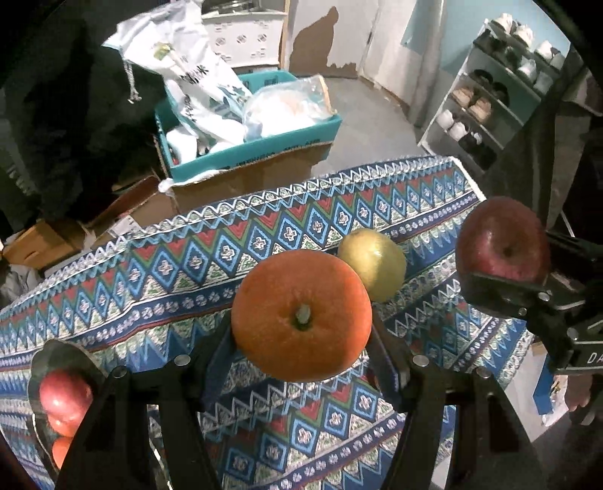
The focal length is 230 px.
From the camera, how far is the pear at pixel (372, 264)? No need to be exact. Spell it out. Twenty-one centimetres
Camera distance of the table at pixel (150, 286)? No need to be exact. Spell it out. Nineteen centimetres
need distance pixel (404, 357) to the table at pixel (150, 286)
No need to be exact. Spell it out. Twenty-two centimetres
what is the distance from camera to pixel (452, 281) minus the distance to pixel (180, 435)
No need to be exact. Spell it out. Twenty-five centimetres
